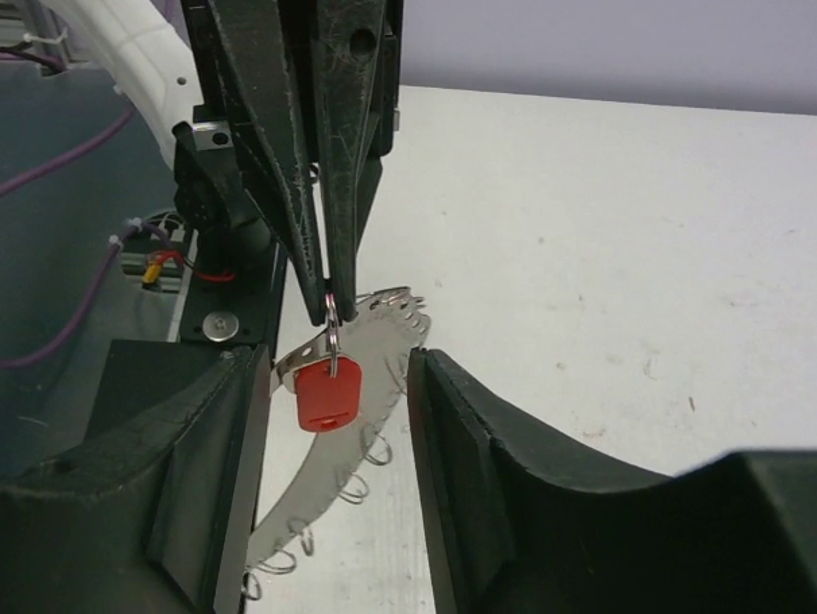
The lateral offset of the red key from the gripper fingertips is 0.4 cm left.
